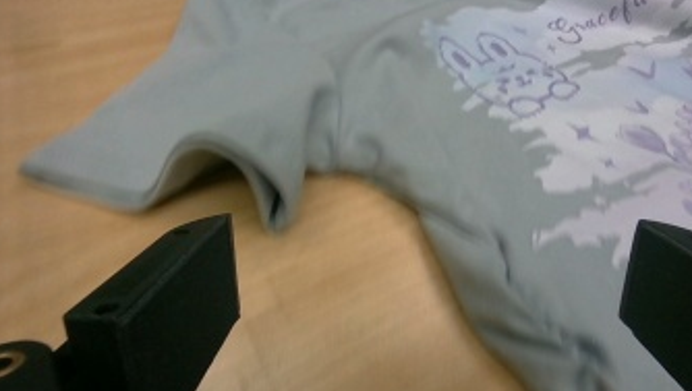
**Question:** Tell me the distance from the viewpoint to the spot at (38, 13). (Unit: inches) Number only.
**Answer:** 10.9

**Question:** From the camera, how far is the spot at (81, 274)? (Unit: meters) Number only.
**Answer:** 0.156

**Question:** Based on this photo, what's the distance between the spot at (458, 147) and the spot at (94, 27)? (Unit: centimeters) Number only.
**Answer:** 21.8

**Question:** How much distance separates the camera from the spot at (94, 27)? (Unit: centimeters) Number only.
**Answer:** 26.6

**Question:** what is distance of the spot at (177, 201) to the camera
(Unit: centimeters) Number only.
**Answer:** 17.8

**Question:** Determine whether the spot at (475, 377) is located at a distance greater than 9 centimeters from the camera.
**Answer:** Yes.

